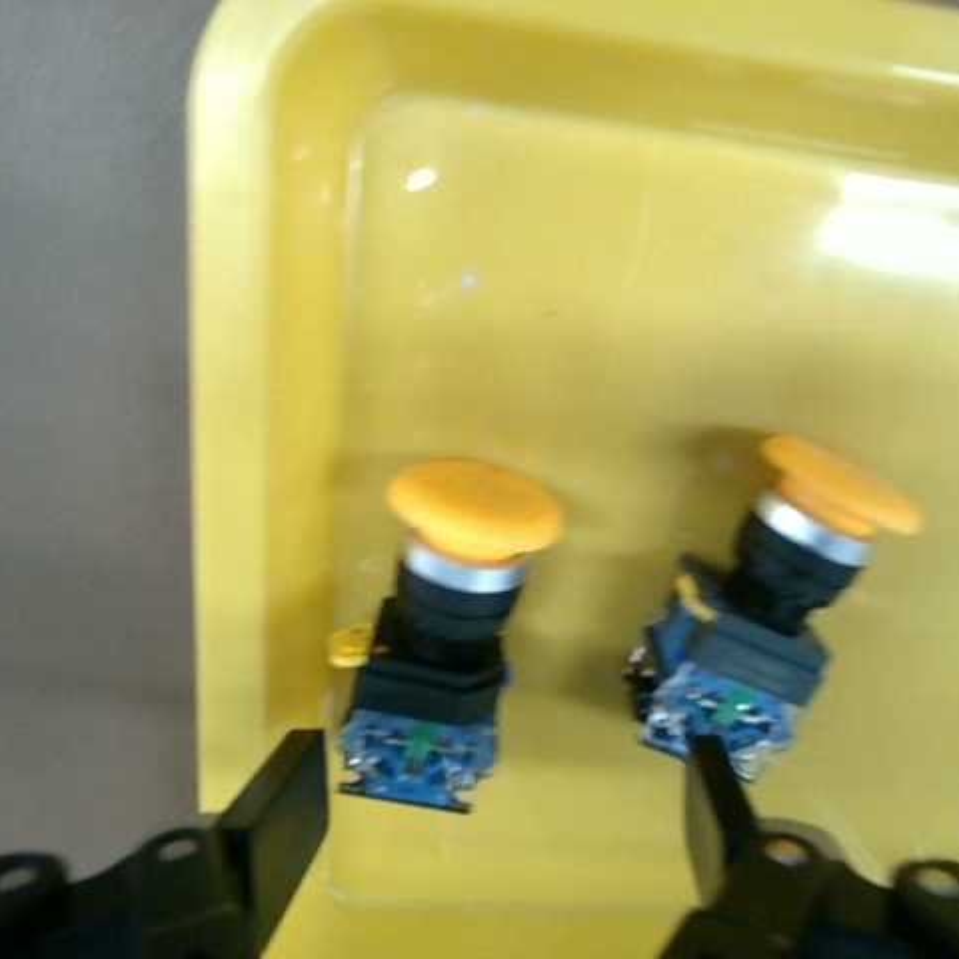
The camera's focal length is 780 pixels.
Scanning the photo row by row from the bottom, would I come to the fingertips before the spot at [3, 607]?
yes
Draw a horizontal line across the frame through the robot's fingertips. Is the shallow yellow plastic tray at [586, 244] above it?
yes
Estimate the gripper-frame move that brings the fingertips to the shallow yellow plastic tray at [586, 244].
17 mm right, 112 mm up, 27 mm forward
